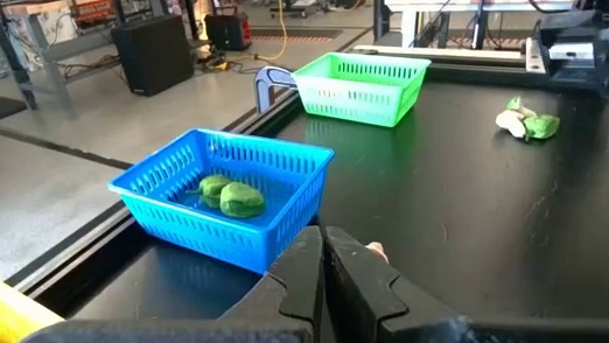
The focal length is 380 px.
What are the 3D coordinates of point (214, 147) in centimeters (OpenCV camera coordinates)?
(-8.9, -2.3, 36.9)

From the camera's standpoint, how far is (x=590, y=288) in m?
0.25

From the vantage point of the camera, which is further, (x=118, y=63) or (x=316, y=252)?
(x=118, y=63)

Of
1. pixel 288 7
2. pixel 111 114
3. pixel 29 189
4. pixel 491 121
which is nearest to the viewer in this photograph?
pixel 491 121

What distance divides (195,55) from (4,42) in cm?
168.5

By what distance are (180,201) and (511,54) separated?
0.59 metres

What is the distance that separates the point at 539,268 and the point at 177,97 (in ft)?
10.93

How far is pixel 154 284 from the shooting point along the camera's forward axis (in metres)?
0.27

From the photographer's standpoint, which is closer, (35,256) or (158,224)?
(158,224)

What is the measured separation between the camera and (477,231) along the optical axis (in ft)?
0.99

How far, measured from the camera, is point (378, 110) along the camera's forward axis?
1.520 ft

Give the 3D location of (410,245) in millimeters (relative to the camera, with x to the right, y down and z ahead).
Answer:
(81, 57, 292)

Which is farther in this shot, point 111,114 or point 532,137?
point 111,114

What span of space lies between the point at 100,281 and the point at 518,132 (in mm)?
437

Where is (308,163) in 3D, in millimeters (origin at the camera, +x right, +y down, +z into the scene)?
(3, -6, 325)

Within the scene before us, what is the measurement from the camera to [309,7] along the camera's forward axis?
550.4 cm

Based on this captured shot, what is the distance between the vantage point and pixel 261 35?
16.031ft

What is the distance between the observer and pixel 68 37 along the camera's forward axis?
11.285ft

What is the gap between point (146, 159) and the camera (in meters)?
0.32

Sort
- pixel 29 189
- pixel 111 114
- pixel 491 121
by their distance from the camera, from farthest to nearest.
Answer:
pixel 111 114
pixel 29 189
pixel 491 121

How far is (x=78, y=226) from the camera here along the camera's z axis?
1786mm

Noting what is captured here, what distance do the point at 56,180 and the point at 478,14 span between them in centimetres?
236.0

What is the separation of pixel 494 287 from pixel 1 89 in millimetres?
4849
